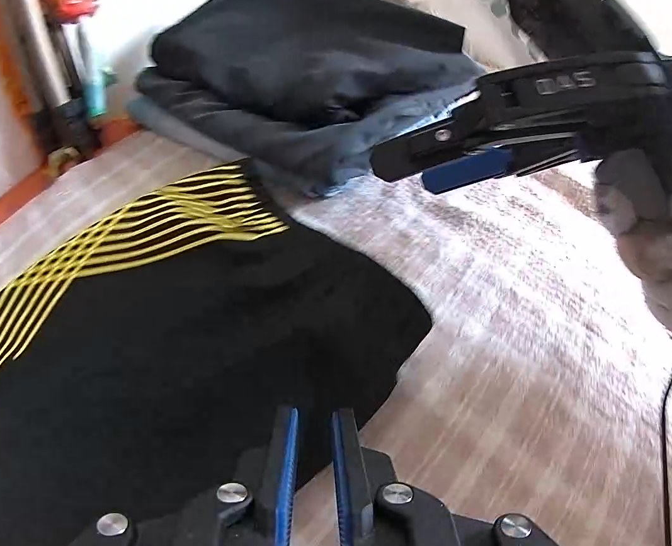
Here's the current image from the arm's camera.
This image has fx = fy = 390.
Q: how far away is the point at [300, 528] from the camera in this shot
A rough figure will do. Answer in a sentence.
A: The camera is separated from the point at [300, 528] by 15 cm.
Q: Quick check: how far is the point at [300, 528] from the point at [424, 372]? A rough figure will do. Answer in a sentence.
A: The distance of the point at [300, 528] from the point at [424, 372] is about 10 cm.
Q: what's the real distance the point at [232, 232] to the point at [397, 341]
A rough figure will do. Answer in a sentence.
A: Measured in 3D, the distance from the point at [232, 232] to the point at [397, 341] is 12 cm.
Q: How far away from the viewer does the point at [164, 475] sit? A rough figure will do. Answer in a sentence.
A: The point at [164, 475] appears at a camera distance of 14 cm.
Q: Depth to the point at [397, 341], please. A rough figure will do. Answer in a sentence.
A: The distance between the lens and the point at [397, 341] is 22 cm.
